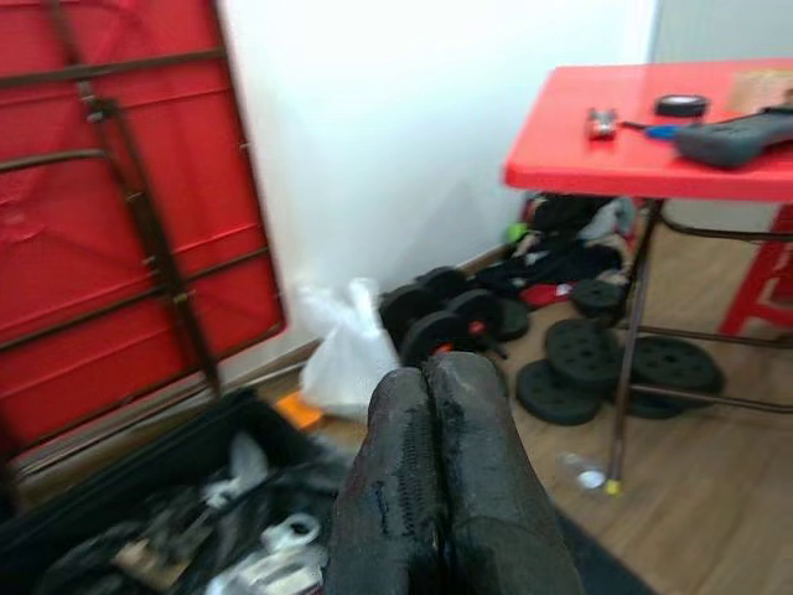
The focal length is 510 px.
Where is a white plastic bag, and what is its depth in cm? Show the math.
Location: (342, 372)
Opposite edges: (316, 351), (393, 349)
Size in the image = √((393 − 316)² + (351 − 349)²) = 77 px
True size ≈ 18.7 cm
Depth = focal length × true size / size in the image = 510 × 18.7 / 77 = 123.9 cm
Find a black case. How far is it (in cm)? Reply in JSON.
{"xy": [191, 451], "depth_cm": 87.6}
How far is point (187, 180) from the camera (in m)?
0.985
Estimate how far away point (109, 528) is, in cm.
81.6
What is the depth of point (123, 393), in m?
1.047
